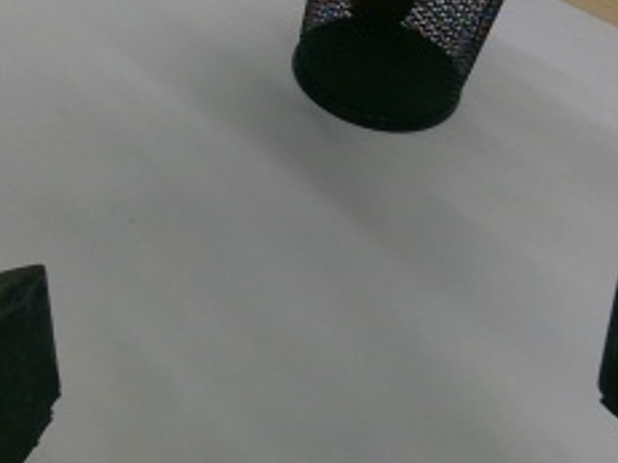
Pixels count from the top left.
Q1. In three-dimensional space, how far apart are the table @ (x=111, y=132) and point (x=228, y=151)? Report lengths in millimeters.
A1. ~49 mm

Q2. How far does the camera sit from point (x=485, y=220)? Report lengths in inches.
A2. ~9.5 in

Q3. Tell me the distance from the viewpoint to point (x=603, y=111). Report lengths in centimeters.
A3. ~30.7 cm

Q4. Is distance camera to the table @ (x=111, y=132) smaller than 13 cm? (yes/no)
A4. no

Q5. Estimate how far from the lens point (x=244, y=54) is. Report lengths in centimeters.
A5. ~28.5 cm

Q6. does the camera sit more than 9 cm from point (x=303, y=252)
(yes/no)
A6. yes

